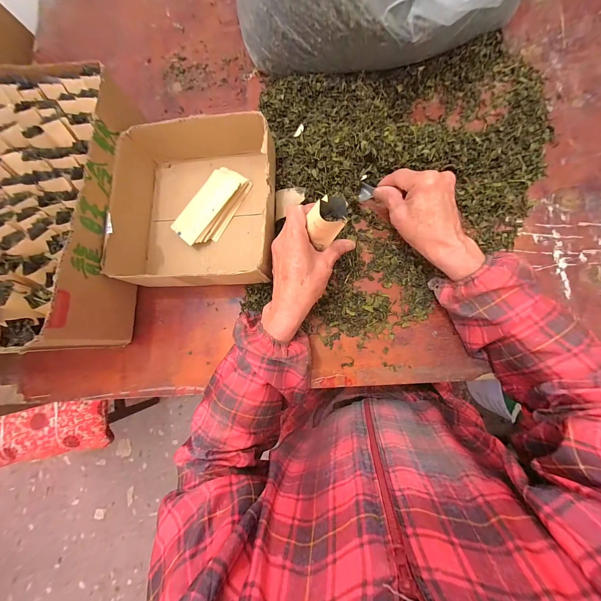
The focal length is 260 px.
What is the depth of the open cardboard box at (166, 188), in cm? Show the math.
Opposite edges: (191, 116), (191, 286)
True size ≈ 25.3 cm
Apparent size = 286 − 116 = 170 px
Distance from the camera = focal length × true size ÷ apparent size = 260 × 25.3 ÷ 170 = 38.7 cm
